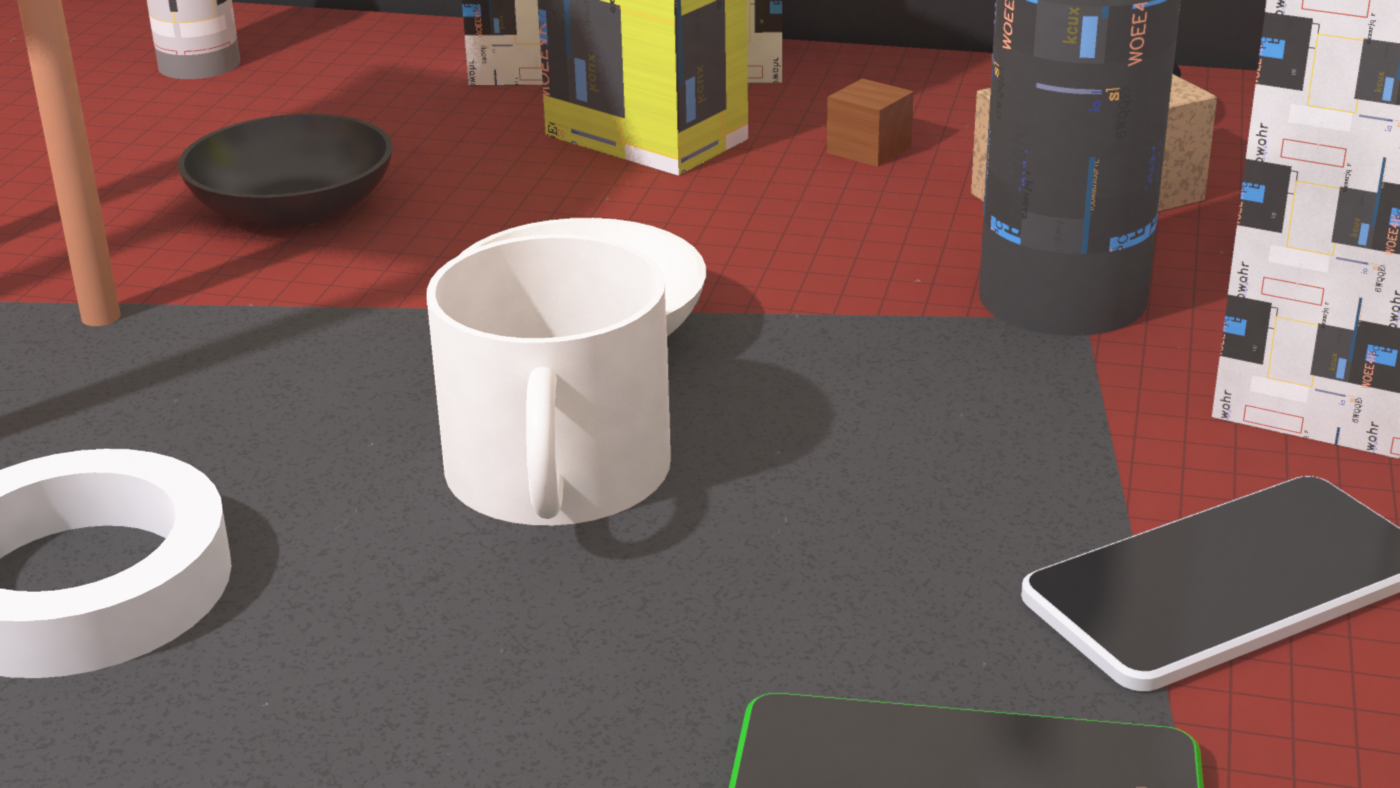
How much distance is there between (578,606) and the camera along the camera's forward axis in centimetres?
69.1

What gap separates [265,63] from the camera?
1.171 meters

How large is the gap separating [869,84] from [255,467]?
0.421m

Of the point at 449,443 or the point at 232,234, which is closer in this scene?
the point at 449,443

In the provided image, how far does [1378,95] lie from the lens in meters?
0.703

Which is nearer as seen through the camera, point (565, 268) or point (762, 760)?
point (762, 760)

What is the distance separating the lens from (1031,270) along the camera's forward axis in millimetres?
848

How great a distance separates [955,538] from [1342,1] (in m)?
0.237

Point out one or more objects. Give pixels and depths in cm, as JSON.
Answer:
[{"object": "phone", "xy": [1219, 582], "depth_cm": 68.2}, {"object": "bowl", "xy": [286, 168], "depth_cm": 101.6}]

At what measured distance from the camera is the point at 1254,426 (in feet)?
2.583

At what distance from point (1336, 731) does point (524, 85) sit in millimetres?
658

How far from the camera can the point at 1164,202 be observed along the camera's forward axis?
964mm

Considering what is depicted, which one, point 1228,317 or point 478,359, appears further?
point 1228,317

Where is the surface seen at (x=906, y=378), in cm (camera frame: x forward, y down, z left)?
(82.7, -0.7, -8.8)

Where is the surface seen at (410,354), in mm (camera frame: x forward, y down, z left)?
(853, -17, 127)

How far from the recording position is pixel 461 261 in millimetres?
756

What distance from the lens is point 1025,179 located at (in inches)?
32.67
